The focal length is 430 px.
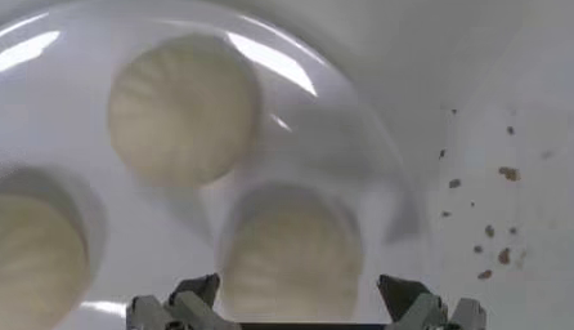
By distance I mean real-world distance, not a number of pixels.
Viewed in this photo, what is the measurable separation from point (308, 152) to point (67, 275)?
0.496 feet

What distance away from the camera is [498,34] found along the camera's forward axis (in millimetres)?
302

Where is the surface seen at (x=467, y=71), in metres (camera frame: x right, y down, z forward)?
(0.123, -0.063, 0.296)

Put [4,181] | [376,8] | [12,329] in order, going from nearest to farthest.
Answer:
[12,329] < [4,181] < [376,8]

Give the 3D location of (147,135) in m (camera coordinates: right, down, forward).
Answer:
(-0.079, -0.016, 0.242)

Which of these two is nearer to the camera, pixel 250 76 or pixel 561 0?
pixel 250 76

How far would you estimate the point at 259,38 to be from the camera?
0.815 feet

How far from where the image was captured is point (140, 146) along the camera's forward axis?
0.797 ft

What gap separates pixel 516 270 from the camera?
289 millimetres

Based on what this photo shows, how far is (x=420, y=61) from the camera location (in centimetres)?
29.1

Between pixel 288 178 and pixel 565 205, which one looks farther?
pixel 565 205

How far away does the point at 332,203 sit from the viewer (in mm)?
269

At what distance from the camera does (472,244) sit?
0.935ft

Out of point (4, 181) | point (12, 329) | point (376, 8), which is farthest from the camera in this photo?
point (376, 8)

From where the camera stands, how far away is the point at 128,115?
24.3cm

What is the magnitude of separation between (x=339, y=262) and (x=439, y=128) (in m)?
0.115

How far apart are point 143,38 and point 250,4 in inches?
2.86

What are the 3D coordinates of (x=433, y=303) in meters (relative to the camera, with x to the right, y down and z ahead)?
(0.061, 0.058, 0.176)

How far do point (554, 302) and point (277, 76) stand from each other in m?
0.243

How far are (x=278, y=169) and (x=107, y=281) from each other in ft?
0.400

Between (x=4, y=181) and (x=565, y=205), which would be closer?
(x=4, y=181)

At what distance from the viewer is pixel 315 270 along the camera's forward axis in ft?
0.799

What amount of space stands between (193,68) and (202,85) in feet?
0.038
